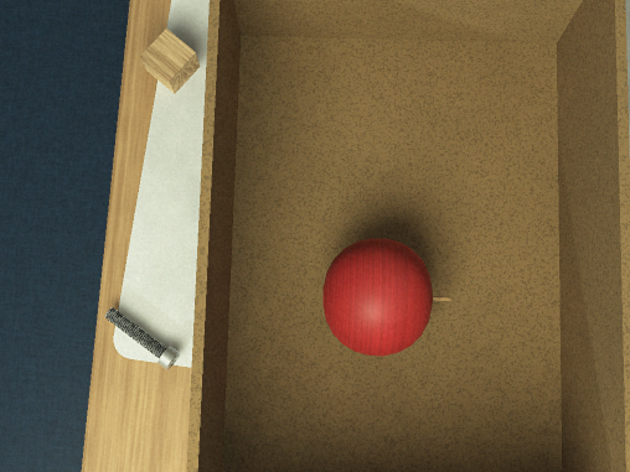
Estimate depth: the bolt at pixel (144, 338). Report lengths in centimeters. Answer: The camera is 56.1 cm from the bolt at pixel (144, 338).
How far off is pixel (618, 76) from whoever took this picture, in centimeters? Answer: Somewhere near 47.3 cm.
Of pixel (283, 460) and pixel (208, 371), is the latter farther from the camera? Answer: no
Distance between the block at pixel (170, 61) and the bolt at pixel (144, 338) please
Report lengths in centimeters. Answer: Straight line: 16.1 cm.
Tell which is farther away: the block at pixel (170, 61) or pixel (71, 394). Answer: The more distant is pixel (71, 394).
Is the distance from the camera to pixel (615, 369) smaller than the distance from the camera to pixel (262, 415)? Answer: yes
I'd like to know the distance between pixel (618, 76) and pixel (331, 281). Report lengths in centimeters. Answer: Straight line: 17.5 cm.
